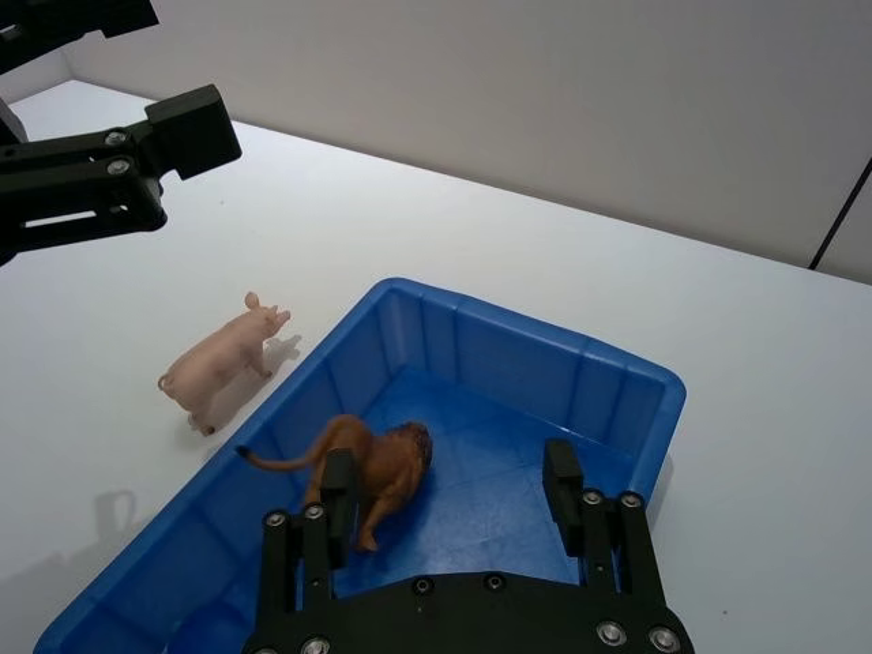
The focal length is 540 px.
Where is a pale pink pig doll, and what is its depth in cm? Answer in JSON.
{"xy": [222, 354], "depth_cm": 32.8}
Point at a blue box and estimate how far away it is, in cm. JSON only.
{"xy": [497, 380], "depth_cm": 32.4}
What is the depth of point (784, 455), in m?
0.306
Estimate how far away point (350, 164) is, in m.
0.557
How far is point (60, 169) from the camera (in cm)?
12.7
